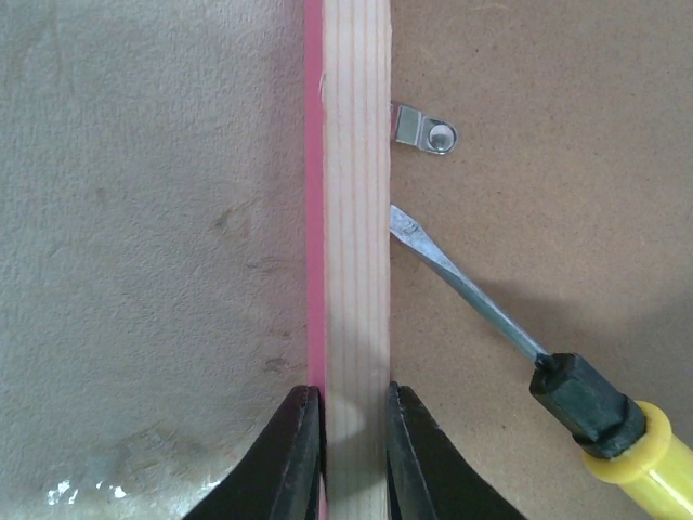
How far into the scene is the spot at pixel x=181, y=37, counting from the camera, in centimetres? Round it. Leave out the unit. 9
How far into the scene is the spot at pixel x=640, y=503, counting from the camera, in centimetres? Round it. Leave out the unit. 9
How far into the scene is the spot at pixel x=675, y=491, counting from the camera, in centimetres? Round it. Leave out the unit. 8
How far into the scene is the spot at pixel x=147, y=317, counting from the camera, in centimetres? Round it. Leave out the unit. 9
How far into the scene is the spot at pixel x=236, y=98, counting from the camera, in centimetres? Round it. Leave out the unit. 9
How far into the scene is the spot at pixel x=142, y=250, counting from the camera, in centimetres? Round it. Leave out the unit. 9
